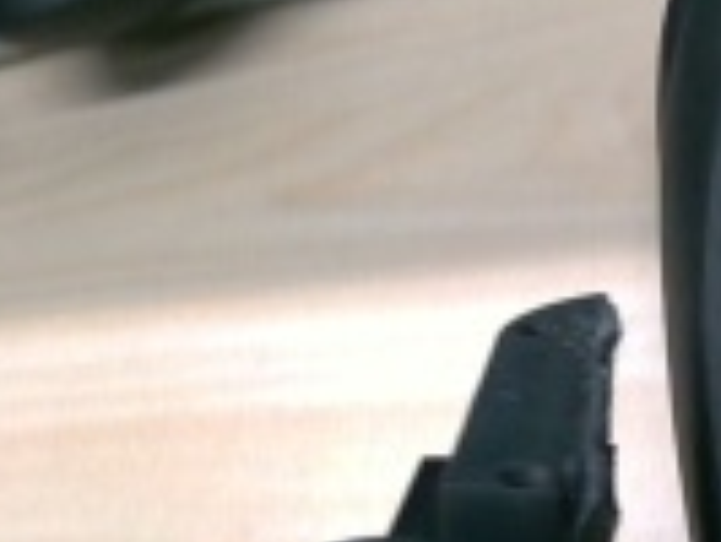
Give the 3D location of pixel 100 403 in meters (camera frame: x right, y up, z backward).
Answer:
(-0.048, -0.026, -0.247)

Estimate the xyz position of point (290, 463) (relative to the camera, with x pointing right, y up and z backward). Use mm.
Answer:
(-11, -33, -209)

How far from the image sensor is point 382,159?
0.254 metres

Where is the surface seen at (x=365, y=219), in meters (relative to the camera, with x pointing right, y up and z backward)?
(0.002, 0.010, -0.243)

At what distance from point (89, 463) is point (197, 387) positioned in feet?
0.079

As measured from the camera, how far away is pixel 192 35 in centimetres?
33.0

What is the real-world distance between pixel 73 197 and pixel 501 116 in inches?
4.49

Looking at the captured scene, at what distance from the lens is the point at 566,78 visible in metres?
0.240

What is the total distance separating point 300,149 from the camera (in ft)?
0.888

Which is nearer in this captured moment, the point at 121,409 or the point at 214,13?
the point at 121,409

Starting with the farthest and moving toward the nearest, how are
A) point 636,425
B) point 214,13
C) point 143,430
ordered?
point 214,13 → point 143,430 → point 636,425

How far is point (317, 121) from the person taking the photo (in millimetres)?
275

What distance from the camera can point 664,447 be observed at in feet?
0.559

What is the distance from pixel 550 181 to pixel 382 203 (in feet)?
0.123

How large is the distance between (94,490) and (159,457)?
1.3cm

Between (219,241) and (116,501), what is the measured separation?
0.062 metres

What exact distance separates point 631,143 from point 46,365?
13.0 cm

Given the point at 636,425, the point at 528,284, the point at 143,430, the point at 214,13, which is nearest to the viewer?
the point at 636,425

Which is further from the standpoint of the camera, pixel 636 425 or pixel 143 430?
pixel 143 430

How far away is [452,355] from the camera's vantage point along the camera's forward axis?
205 millimetres

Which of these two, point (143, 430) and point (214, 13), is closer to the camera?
point (143, 430)

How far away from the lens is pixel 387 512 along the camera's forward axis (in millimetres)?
190

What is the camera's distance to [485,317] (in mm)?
208
